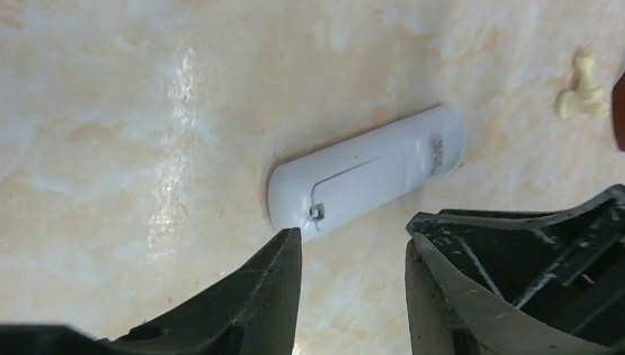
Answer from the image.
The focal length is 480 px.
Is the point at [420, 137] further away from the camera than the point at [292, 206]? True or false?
True
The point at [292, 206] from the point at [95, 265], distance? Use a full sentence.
From the point at [292, 206] to the point at [95, 265] it is 9.3 cm.
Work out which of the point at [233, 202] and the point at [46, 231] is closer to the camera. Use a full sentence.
Between the point at [233, 202] and the point at [46, 231], the lens is nearest to the point at [46, 231].
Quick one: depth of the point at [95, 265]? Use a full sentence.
The point at [95, 265] lies at roughly 21.8 cm from the camera.
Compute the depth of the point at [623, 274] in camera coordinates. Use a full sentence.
The camera depth at the point at [623, 274] is 19.4 cm.
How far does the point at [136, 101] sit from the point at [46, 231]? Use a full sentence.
The vector from the point at [46, 231] to the point at [136, 101] has a length of 6.4 cm.
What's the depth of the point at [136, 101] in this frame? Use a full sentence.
The camera is separated from the point at [136, 101] by 20.8 cm.
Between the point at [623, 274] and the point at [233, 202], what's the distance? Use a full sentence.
The real-world distance between the point at [623, 274] and the point at [233, 202] is approximately 18.3 cm.
